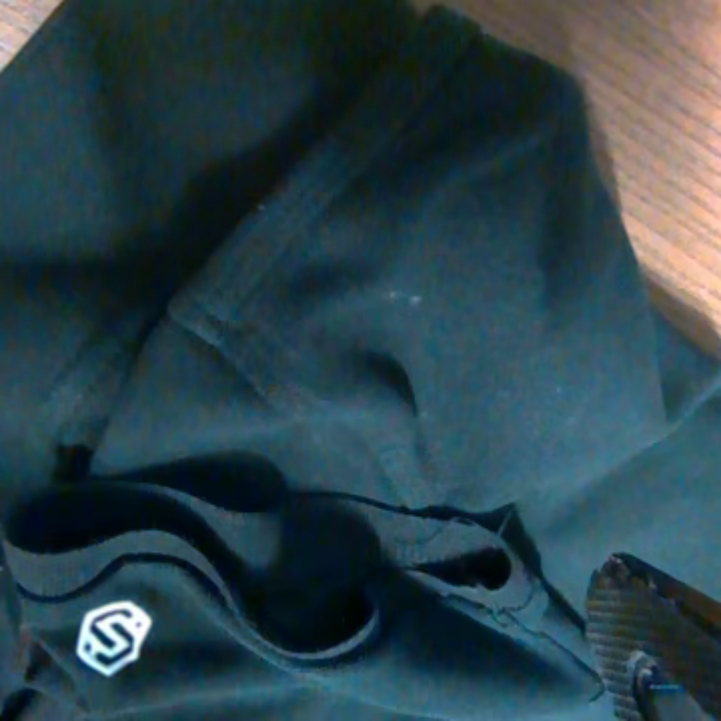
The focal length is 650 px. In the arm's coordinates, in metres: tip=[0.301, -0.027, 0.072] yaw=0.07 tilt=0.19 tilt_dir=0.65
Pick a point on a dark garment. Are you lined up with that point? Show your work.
Dark garment: at (231, 329)
Going straight down, the gripper lands at: (257, 405)
Offset right in the image ~ -0.006 m
Offset up in the image ~ 0.017 m
Image right, in the arm's axes = (cos(yaw), sin(yaw)) = (cos(0.07), sin(0.07)) = (0.998, 0.070)
Image up, in the arm's axes = (-sin(yaw), cos(yaw)) = (-0.070, 0.998)
Move = offset right * image right + offset up * image up = -0.006 * (0.998, 0.070) + 0.017 * (-0.070, 0.998) = (-0.007, 0.017) m
Target = tip + move = (0.301, -0.027) + (-0.007, 0.017) = (0.294, -0.010) m
Distance to move = sqrt((-0.007)**2 + 0.017**2) = 0.018 m
Lined up (within 0.02 m)? 0.018 < 0.02, so yes
